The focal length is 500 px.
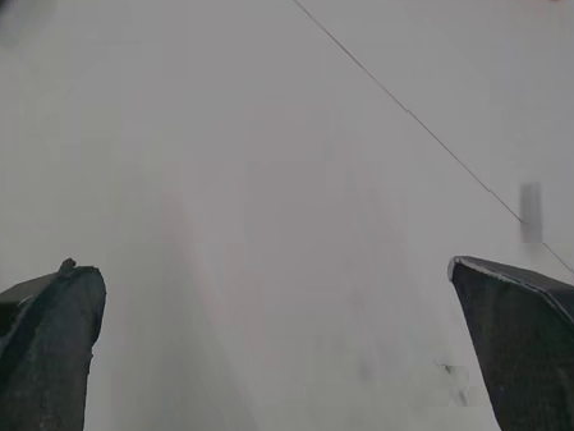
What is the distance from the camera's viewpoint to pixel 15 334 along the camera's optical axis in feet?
0.20

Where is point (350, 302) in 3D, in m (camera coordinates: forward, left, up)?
(0.172, -0.021, -0.030)

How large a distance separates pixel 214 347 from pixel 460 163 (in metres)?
0.16

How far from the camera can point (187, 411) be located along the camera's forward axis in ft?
0.41

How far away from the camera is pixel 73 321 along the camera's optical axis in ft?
0.26

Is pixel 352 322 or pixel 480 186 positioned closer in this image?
pixel 352 322

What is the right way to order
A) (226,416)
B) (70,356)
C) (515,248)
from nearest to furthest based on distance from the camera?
(70,356), (226,416), (515,248)

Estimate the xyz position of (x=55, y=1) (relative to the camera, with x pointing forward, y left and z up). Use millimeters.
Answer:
(166, 79, 73)

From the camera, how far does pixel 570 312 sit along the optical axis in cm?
7.0

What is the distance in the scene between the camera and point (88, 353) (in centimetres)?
9.0

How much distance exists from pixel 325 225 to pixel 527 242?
0.12 meters

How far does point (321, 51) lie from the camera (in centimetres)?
23.7

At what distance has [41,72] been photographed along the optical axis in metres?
0.15

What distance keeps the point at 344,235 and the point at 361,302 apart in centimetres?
2.5

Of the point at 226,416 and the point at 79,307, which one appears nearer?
the point at 79,307

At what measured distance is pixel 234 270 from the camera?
15.5 cm

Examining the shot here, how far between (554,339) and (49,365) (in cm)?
7.0

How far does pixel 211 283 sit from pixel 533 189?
196mm

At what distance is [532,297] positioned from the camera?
0.248 ft

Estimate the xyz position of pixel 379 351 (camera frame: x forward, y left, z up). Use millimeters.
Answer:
(167, -30, -45)

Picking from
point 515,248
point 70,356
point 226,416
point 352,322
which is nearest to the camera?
point 70,356

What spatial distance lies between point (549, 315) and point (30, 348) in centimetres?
7.0
